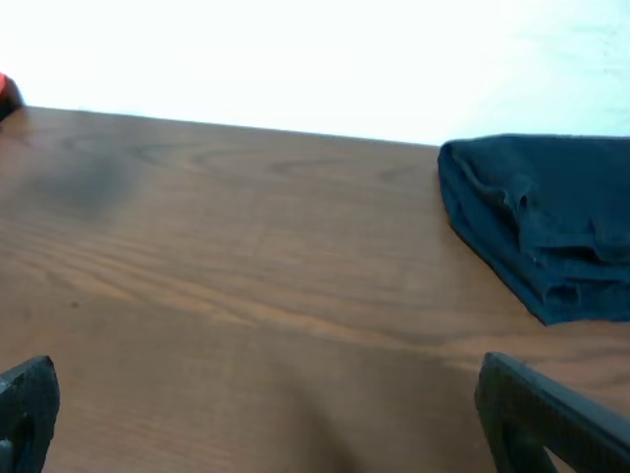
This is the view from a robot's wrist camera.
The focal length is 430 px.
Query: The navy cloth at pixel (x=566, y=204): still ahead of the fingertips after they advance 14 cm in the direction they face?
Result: Yes
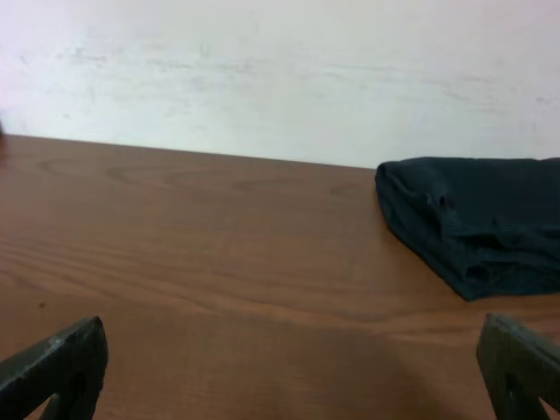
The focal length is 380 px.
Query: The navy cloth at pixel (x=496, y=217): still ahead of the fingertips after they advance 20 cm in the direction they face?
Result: Yes
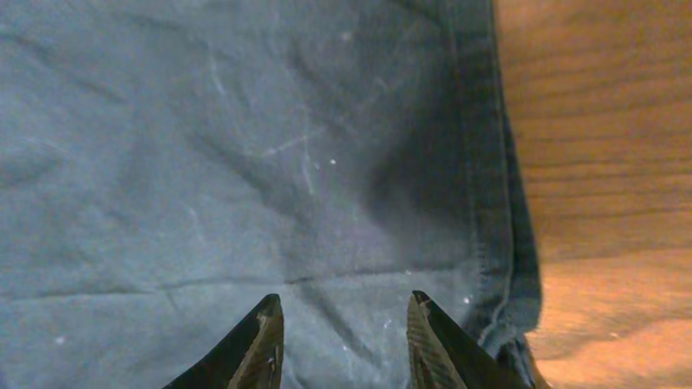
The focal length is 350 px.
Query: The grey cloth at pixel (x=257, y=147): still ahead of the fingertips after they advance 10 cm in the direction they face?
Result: No
